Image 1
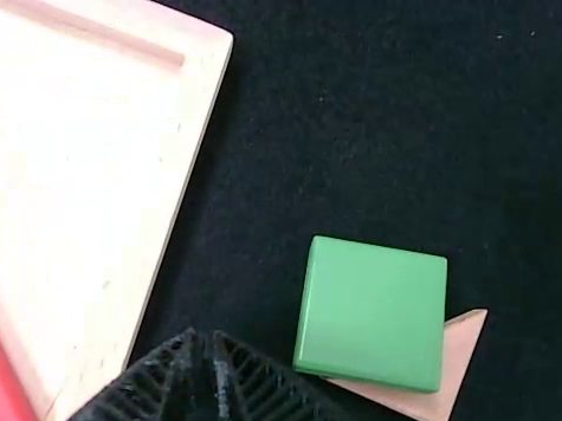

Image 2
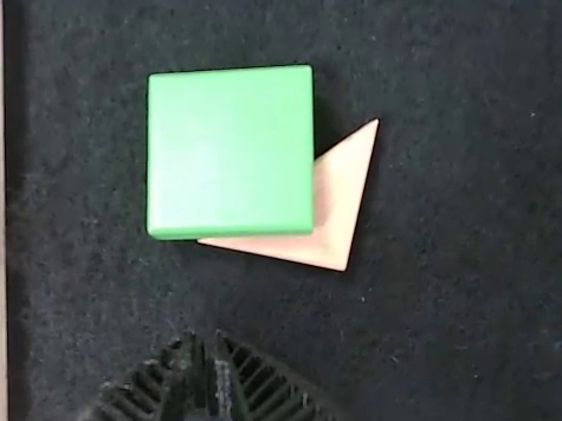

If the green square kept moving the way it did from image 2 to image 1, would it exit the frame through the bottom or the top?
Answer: the bottom
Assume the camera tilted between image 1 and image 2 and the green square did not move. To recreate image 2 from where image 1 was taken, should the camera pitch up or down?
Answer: down
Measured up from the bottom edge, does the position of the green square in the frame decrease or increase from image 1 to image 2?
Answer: increase
